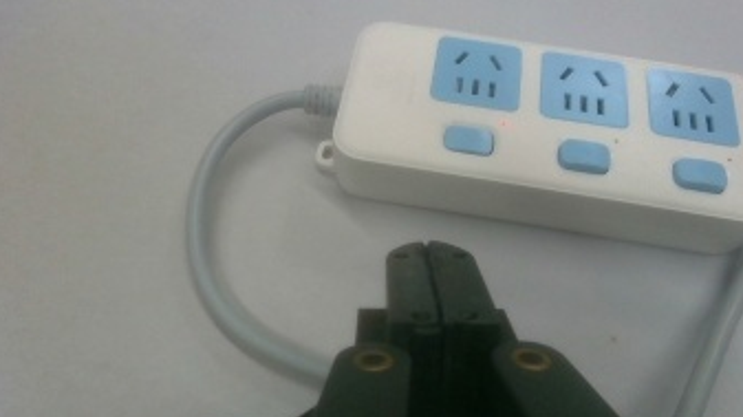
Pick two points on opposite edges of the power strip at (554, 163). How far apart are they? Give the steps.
Physical span ≈ 7.2 cm
Edges: (545, 224), (573, 52)
Span in the image = √((573 − 545)² + (224 − 52)²) = 174 px
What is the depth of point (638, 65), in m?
0.193
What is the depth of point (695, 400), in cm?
15.5
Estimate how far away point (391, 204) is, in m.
0.197
